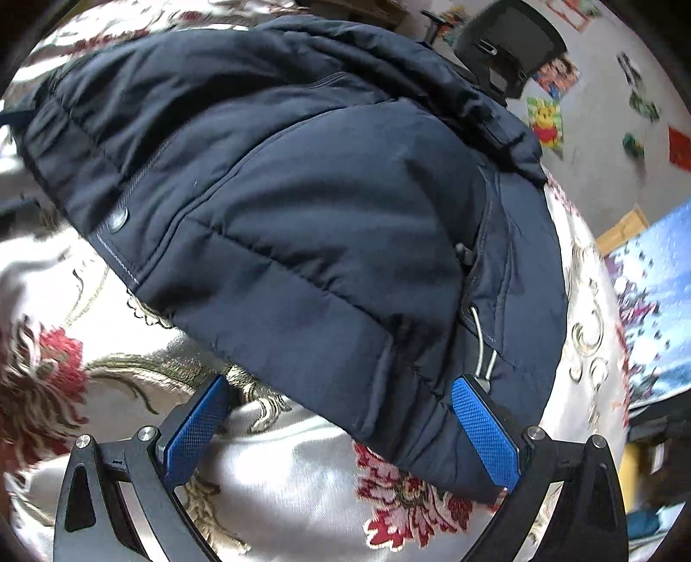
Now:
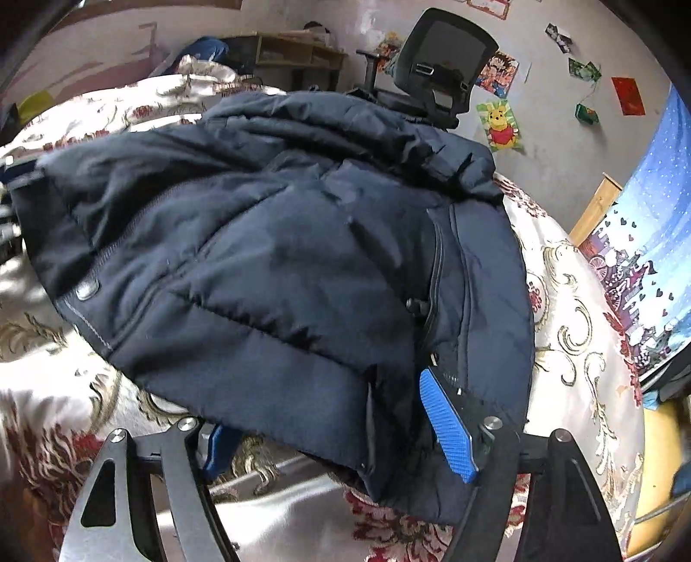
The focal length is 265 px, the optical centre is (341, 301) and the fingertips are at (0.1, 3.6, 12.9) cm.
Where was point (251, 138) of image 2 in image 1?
[309, 51]
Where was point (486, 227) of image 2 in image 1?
[529, 203]
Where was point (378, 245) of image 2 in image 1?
[429, 183]
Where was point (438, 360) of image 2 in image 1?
[477, 314]
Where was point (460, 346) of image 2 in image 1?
[498, 307]
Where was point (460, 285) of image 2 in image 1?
[503, 245]
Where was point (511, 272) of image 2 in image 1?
[550, 249]
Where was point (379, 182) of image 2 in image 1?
[439, 123]
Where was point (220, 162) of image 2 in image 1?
[269, 72]
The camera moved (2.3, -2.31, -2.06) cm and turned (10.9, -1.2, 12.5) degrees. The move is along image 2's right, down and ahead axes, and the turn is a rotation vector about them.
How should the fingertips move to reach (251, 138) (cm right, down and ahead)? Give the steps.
Same point in image 1: (309, 51)
Lens distortion: too large to triangulate
Depth ~ 24.5 cm
Right of the camera ~ -10.1 cm
Down from the camera ~ -18.2 cm
Offset = (right, down, depth) - fingertips = (-10.1, -18.2, 24.5) - (0.1, 3.6, 12.9) = (-10.2, -21.8, 11.6) cm
Would the fingertips close on that exact spot? no
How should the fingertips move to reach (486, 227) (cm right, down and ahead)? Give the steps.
Same point in image 1: (529, 203)
Lens distortion: too large to triangulate
Depth ~ 25.5 cm
Right of the camera ~ 16.2 cm
Down from the camera ~ -8.2 cm
Offset = (right, down, depth) - fingertips = (16.2, -8.2, 25.5) - (0.1, 3.6, 12.9) = (16.1, -11.8, 12.6) cm
Would the fingertips close on that exact spot? no
